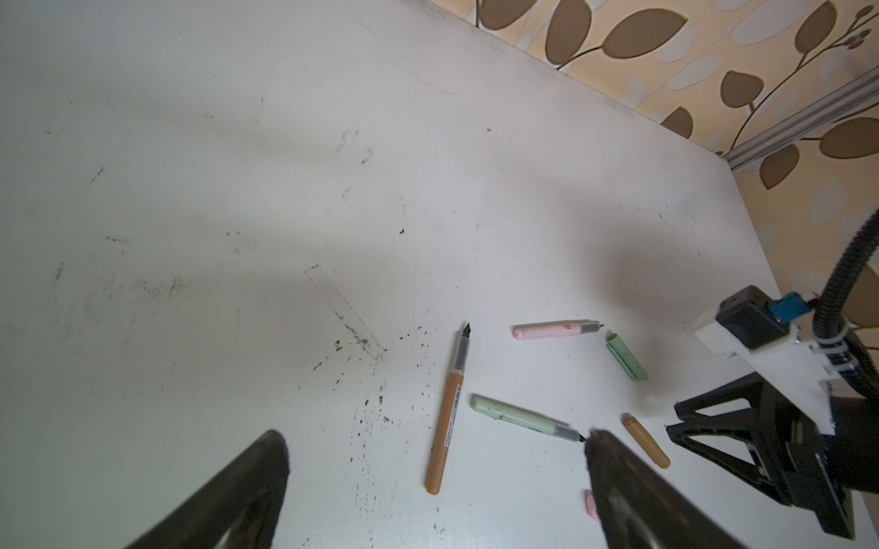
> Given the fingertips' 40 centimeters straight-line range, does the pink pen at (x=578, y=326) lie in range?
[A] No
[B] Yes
[B] Yes
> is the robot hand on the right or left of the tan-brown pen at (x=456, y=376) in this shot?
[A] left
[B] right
[A] left
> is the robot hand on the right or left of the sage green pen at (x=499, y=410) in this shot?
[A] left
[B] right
[A] left
